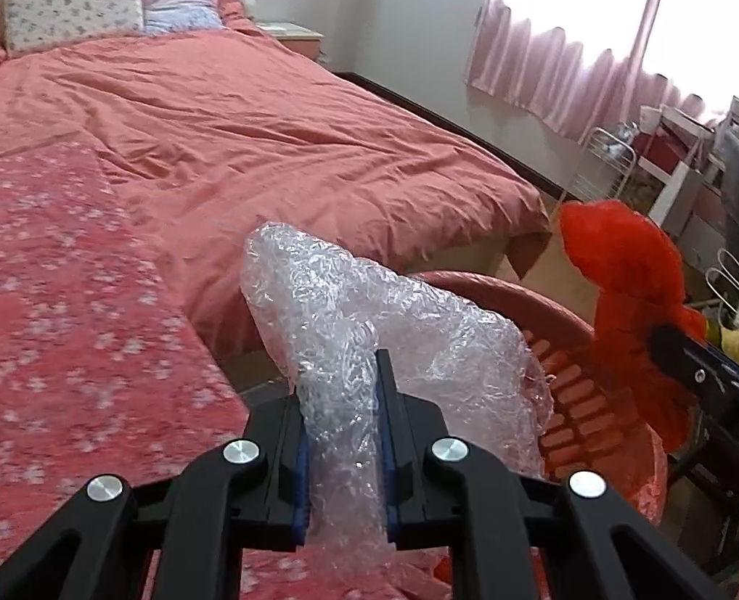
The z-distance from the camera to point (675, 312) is 0.6 feet.
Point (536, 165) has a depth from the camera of 7.8 feet.
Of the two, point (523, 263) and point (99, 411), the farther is point (523, 263).
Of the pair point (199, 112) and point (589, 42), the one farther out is point (589, 42).
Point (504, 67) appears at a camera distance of 7.3 feet.
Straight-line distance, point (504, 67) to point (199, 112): 6.1 feet.
